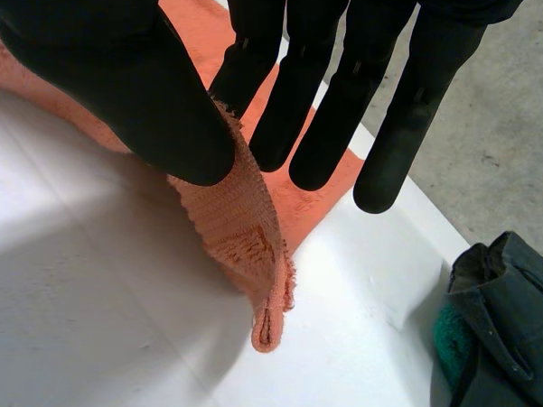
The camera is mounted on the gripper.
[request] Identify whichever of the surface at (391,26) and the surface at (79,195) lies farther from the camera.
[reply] The surface at (79,195).
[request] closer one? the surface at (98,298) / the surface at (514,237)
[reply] The surface at (98,298), by the look of it.
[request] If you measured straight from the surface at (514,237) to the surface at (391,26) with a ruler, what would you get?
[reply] I'd say 11.2 inches.
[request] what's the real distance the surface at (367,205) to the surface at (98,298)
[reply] They're about 4.2 inches apart.
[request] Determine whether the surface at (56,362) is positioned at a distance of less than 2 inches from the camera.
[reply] No.
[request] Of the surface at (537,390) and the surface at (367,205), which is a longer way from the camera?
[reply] The surface at (537,390).
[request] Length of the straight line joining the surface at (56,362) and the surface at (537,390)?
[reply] That's roughly 9.5 inches.
